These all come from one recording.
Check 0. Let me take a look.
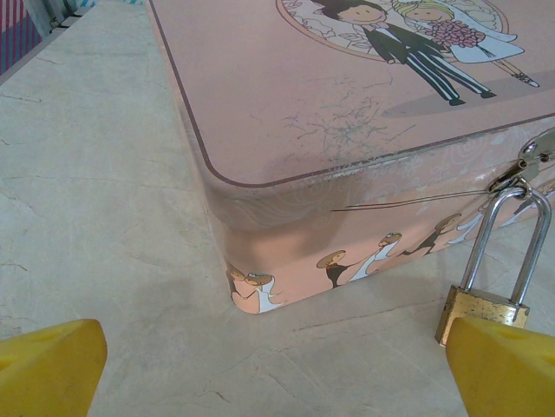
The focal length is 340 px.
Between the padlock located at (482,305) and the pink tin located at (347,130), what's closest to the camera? pink tin
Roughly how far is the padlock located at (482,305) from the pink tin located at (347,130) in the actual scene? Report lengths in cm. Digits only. 9.5
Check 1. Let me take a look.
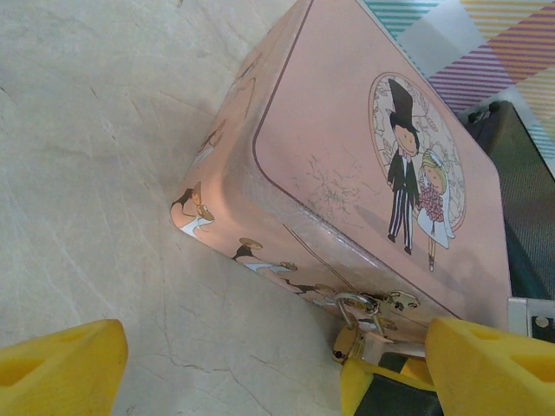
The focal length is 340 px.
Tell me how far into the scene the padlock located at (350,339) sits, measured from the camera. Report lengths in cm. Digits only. 23.4
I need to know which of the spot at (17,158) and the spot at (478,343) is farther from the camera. spot at (17,158)
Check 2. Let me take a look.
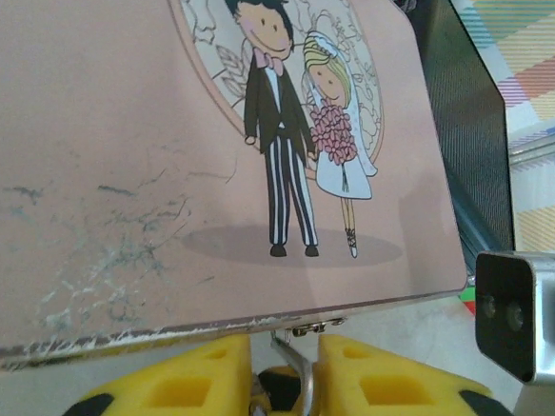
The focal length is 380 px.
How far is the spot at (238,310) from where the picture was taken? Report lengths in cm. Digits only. 8.8
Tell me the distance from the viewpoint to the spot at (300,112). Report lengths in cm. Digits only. 13.0
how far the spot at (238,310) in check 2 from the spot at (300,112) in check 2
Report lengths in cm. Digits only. 7.3
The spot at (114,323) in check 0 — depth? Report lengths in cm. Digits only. 15.3
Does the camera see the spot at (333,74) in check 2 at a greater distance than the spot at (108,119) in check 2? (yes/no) Yes.
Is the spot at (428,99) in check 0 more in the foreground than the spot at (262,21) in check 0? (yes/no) Yes.
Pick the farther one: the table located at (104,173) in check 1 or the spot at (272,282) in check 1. spot at (272,282) in check 1
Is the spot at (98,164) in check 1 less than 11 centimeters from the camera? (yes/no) No.
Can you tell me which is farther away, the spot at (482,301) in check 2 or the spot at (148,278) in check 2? spot at (482,301) in check 2
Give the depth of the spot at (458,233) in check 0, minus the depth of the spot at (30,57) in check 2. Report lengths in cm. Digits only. 10.0
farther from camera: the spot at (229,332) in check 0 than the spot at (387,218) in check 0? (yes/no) Yes.
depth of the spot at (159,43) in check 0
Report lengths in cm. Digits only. 14.5
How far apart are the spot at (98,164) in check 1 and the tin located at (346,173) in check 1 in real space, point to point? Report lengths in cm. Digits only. 13.1
